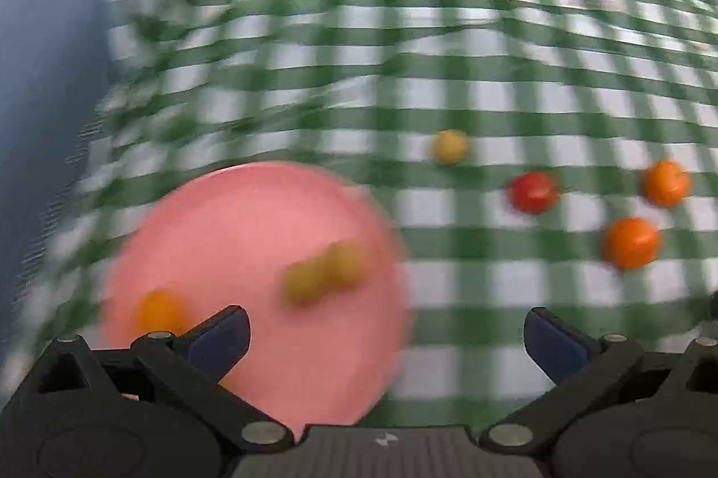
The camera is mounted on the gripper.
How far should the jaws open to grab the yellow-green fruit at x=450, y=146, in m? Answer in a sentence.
Width-wise, the yellow-green fruit at x=450, y=146 comes in at 0.030m.

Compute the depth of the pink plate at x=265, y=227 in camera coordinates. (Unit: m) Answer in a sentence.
Seen from the camera, the pink plate at x=265, y=227 lies at a depth of 0.285m.

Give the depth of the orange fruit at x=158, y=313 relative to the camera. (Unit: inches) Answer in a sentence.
The estimated depth of the orange fruit at x=158, y=313 from the camera is 8.9in.

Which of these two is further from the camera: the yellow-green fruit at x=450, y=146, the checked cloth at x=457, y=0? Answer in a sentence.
In terms of distance to the camera, between the yellow-green fruit at x=450, y=146 and the checked cloth at x=457, y=0 the larger belongs to the checked cloth.

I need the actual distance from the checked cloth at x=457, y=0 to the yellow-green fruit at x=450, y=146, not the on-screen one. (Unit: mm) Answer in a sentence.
In the real scene, the checked cloth at x=457, y=0 and the yellow-green fruit at x=450, y=146 are separated by 216mm, point to point.

